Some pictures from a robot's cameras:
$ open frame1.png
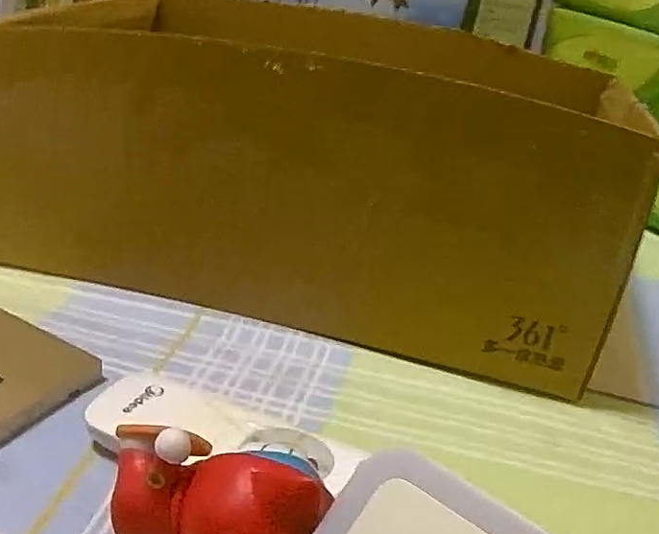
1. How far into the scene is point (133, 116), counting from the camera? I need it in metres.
0.308 m
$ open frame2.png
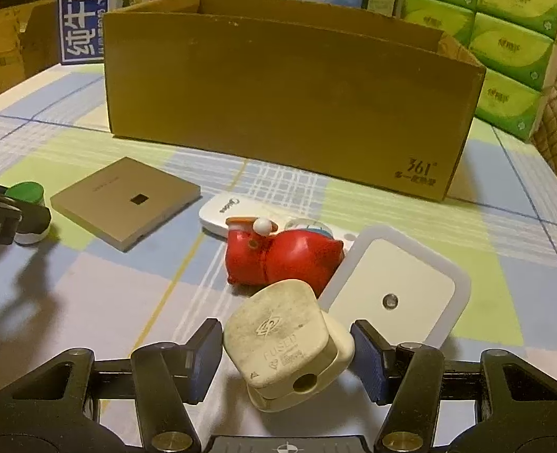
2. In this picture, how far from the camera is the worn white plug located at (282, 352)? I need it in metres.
0.121 m
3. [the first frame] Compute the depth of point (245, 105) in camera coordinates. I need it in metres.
0.293 m
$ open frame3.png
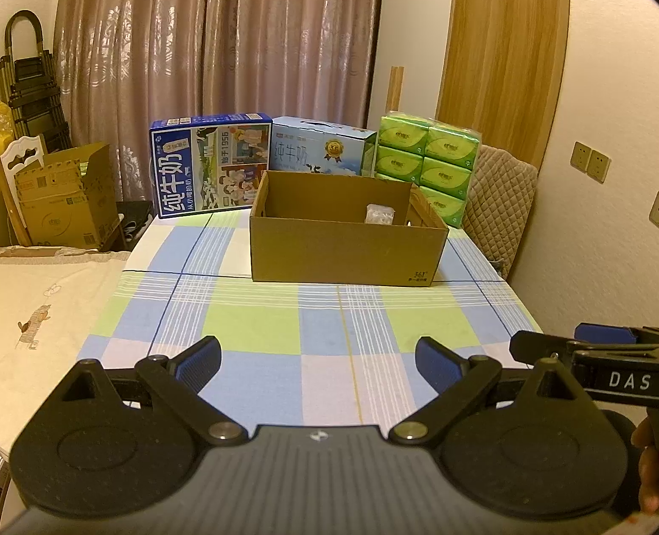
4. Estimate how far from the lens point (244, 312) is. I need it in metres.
0.483 m
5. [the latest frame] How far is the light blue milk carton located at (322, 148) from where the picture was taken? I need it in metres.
0.717 m
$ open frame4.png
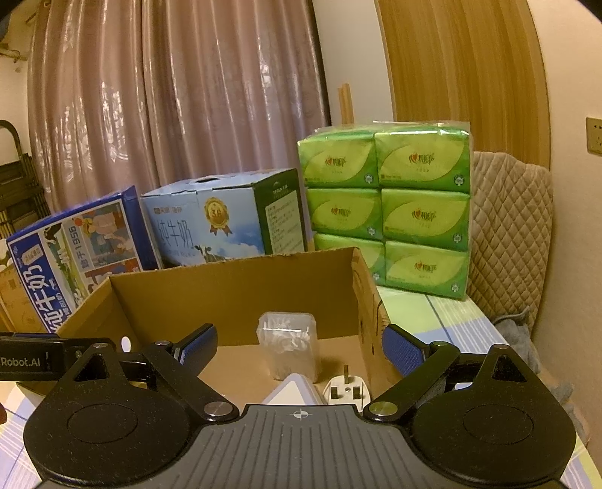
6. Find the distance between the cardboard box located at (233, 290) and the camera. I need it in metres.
0.323 m
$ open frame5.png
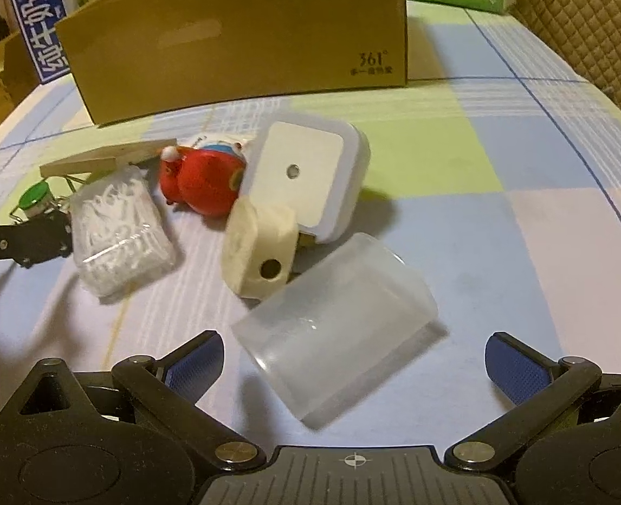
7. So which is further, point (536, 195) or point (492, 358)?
point (536, 195)
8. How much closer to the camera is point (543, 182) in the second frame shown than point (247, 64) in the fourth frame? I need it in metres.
0.660 m
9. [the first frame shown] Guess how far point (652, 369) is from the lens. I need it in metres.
0.352 m
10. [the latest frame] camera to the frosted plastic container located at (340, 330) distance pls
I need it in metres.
0.161 m
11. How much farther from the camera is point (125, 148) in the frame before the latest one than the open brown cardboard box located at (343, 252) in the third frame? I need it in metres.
0.665 m
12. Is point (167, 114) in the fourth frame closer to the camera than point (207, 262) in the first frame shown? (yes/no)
no
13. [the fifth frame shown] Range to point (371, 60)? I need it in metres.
0.319 m
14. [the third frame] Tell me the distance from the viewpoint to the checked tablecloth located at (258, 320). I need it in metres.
0.473 m
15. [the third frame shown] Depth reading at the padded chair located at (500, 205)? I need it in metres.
0.964 m
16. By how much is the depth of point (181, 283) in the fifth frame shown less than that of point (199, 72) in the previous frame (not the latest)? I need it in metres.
0.877 m
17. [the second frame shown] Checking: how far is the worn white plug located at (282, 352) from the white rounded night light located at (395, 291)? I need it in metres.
0.078 m
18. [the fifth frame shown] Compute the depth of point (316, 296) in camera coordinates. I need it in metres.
0.169 m
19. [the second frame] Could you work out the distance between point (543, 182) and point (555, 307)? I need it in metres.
0.234 m
